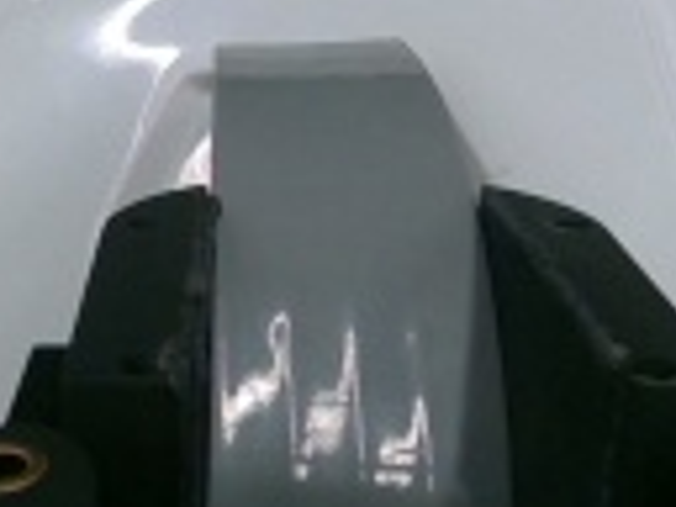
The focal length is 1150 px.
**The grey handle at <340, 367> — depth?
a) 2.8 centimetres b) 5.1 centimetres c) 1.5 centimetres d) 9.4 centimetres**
d

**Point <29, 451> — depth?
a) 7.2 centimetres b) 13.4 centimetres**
a

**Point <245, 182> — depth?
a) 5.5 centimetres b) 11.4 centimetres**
b

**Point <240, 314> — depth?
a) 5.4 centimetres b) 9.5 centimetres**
b

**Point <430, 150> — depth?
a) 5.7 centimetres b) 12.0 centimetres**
b

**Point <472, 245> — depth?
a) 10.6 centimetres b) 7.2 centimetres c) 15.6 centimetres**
a

